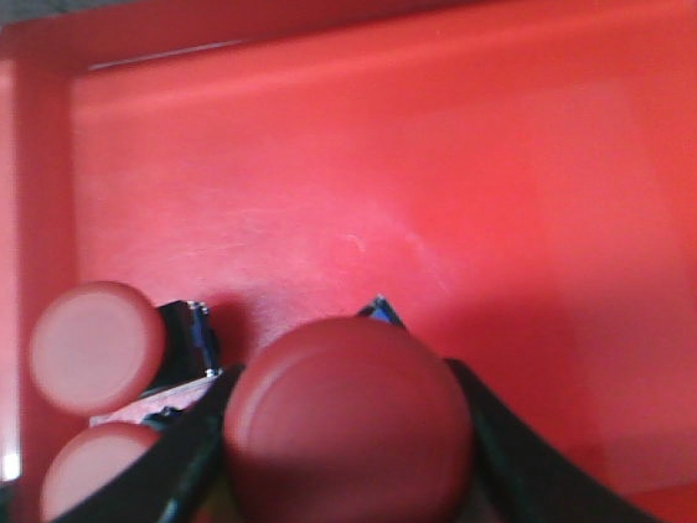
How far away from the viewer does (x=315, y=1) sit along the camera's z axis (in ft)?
0.838

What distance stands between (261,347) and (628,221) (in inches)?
6.25

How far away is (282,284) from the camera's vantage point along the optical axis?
10.00 inches

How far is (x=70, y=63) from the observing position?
0.880 feet

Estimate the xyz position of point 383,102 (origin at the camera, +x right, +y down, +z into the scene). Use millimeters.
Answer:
(16, -71, 269)

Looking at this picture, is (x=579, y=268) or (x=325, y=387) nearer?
(x=325, y=387)

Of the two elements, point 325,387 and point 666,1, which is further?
point 666,1

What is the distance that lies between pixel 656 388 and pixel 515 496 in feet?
0.633

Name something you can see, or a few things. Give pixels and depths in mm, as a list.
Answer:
- red button [346,435]: 84 mm
- red tray [447,170]: 261 mm

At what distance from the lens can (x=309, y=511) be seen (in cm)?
8.3

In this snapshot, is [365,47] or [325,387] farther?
[365,47]

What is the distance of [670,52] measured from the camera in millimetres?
267

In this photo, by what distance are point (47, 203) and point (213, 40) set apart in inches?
3.96

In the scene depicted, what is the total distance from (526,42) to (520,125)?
0.040m

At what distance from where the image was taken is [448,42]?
27.3 centimetres

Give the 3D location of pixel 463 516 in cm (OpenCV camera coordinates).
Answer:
(1.8, 3.9, 9.7)

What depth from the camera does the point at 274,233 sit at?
0.848 ft

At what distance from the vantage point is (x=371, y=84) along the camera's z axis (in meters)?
0.271
